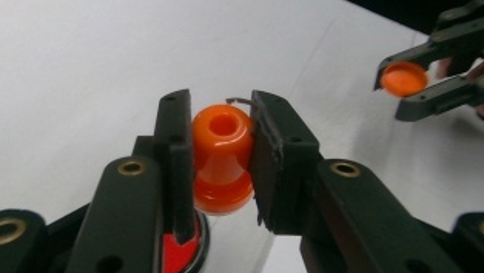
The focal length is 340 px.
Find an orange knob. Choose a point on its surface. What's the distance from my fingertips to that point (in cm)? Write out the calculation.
Where the fingertips would meet: at (212, 136), depth ≈ 10.8 cm
Orange knob: at (222, 142), depth ≈ 9.8 cm
Ahead = object depth − fingertip depth = 9.8 − 10.8 = -1.0 cm
Right of the fingertips ≈ 0.3 cm
Down from the fingertips ≈ 0.2 cm
Total distance = √(ahead² + right² + down²) = √((-1.0)² + 0.3² + 0.2²) = 1.1 cm
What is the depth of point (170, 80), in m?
0.270
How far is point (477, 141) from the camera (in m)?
0.306
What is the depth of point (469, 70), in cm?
25.9
